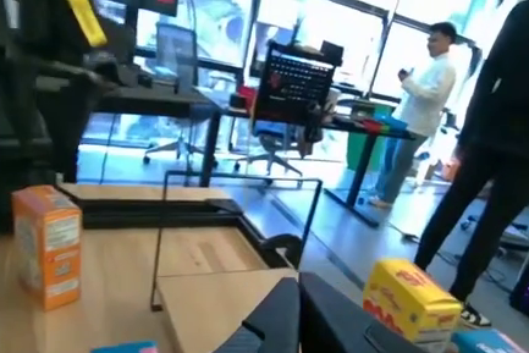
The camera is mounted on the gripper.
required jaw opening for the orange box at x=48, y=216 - 7.0 centimeters
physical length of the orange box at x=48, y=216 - 13.8 centimeters
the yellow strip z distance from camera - 35.4 centimeters
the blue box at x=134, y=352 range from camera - 26.4 centimeters
